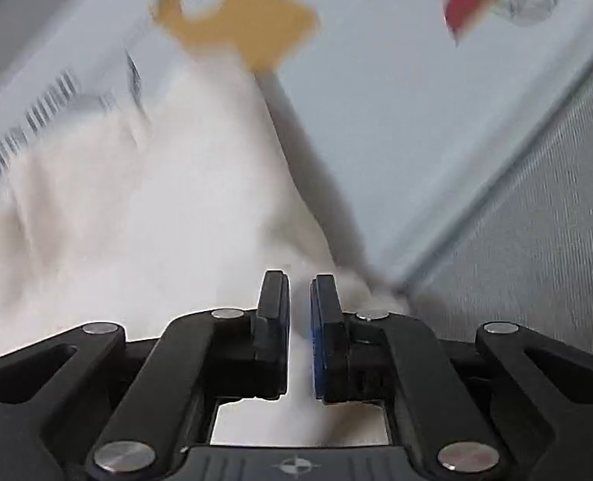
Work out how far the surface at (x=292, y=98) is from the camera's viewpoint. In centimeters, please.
I'd estimate 27.0 cm.
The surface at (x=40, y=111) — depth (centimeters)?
34.9 cm from the camera.
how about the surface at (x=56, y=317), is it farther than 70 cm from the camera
No
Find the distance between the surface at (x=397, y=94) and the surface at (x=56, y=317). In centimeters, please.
approx 18.9 cm
